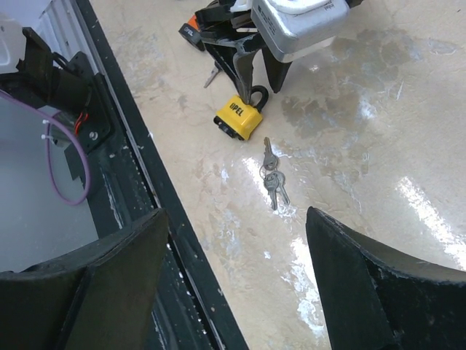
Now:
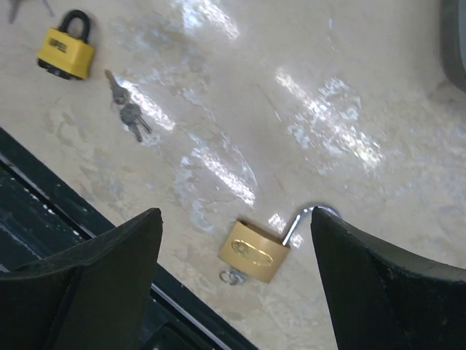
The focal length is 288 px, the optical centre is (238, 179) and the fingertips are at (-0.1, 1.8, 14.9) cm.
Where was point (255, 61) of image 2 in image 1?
[424, 163]
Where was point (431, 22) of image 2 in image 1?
out of view
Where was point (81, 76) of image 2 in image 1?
[244, 137]
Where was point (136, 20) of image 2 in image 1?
[309, 101]
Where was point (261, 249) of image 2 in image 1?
out of view
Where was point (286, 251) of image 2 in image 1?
out of view
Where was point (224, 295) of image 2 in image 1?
out of view
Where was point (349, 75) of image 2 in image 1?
out of view
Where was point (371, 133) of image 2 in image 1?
out of view
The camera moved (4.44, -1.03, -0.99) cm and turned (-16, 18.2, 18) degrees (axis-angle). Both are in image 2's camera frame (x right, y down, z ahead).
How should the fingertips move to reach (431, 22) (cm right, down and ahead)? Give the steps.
Match in image 1: out of view, so can't triangulate
Estimated depth: about 26.0 cm
Right of the camera: about 17.7 cm
Down from the camera: about -14.4 cm
Offset = (right, down, depth) - fingertips = (17.7, -14.4, 26.0) - (-0.1, 1.8, 14.9) = (17.8, -16.2, 11.1) cm
Between the fingers? no
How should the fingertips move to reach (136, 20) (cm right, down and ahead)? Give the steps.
Match in image 1: (309, 101)
Lens distortion: small
With the camera's turn undone = (309, 101) rotated by (16, -18.2, -18) degrees = (176, 1)
Shift in x = 176 - 136 = 40 px
Pixels from centre = 176 - 238 = -62 px
Depth = (focal length * move right - pixels from centre * move ahead) / shift = (288 * 4.44 - (-62) * (-0.99)) / 40 = (1278.72 - 61.38) / 40 = 1217.34 / 40 = 30.4 cm
Right of the camera: about -11.0 cm
Down from the camera: about -17.0 cm
Offset = (right, down, depth) - fingertips = (-11.0, -17.0, 30.4) - (-0.1, 1.8, 14.9) = (-10.9, -18.8, 15.5) cm
Between the fingers? no
